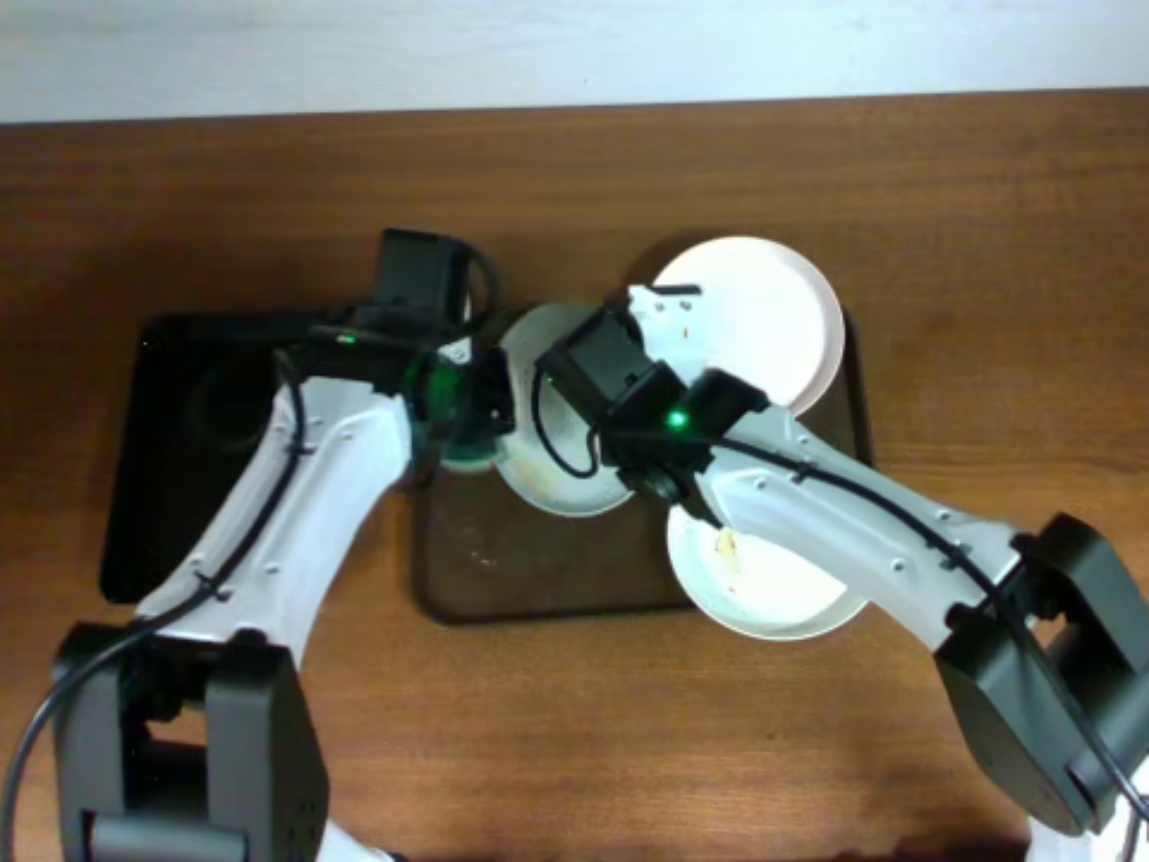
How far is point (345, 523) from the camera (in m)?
0.54
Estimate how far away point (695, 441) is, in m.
0.60
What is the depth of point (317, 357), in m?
0.60
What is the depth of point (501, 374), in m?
0.78
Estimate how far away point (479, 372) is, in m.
0.79
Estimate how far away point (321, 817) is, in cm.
49.5
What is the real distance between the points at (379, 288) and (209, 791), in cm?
31.5
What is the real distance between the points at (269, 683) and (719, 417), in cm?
27.9
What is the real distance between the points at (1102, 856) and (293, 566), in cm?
43.6
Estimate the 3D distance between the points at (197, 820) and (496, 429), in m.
0.38
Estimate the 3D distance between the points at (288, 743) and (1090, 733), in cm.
34.5
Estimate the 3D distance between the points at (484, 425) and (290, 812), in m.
0.36
